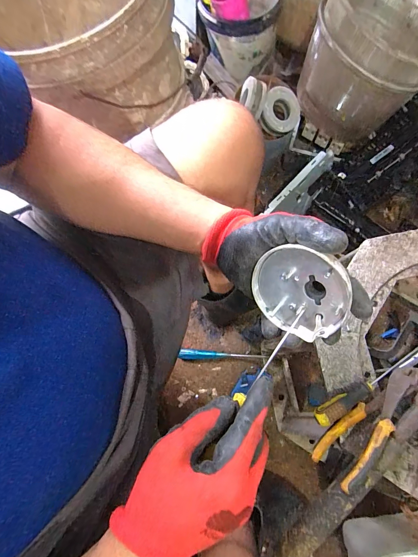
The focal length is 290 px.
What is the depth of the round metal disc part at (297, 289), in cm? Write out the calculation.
Opposite edges: (252, 293), (352, 293)
Real span: about 9.4 cm
Apparent span = 352 - 252 = 100 px
Depth = focal length * real span / apparent span = 290 * 9.4 / 100 = 27.3 cm
